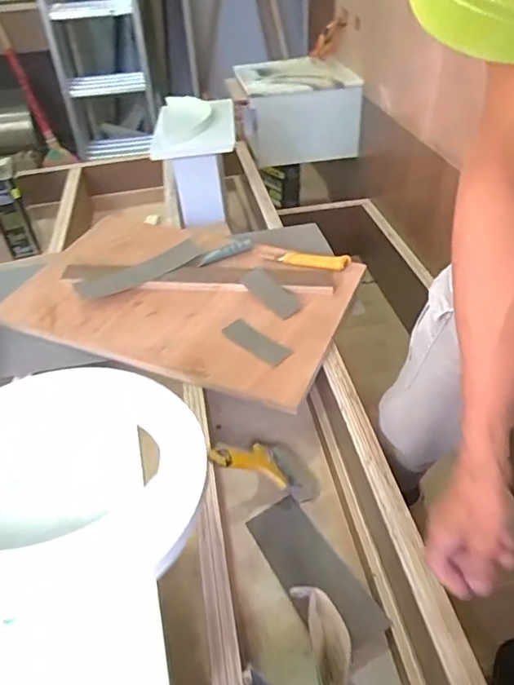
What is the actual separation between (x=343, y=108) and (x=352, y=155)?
17.3cm

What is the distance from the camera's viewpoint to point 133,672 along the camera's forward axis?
39.5 cm

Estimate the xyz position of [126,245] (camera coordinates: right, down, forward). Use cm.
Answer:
(-29.8, -22.2, 120.0)

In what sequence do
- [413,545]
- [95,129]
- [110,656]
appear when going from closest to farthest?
[110,656] < [413,545] < [95,129]

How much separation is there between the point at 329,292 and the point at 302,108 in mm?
1012

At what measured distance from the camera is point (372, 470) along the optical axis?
0.76 m

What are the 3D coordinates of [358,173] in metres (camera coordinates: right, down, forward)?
(0.373, -0.622, 1.924)

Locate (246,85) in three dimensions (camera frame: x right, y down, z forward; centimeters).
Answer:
(-3.4, -86.6, 176.1)

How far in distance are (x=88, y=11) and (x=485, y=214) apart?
2142 millimetres

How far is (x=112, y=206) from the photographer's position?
181.5 cm

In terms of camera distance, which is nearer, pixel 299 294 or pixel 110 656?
pixel 110 656

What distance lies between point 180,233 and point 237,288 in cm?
30.2

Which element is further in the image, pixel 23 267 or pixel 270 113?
pixel 270 113

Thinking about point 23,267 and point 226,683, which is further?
point 23,267

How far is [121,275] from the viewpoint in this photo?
3.504 feet

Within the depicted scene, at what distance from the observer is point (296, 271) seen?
1.08 metres

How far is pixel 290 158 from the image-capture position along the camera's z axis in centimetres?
188.1

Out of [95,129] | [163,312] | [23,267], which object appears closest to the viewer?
[163,312]

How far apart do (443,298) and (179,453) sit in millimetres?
319

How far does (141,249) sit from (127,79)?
1.54 metres

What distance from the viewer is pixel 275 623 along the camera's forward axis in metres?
0.75

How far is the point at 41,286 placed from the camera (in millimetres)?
1076

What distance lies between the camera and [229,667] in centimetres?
56.5
